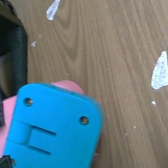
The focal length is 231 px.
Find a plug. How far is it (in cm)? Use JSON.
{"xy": [52, 141], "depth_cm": 13.6}
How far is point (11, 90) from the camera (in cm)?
22.1
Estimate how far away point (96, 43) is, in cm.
19.4
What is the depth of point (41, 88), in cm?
13.5
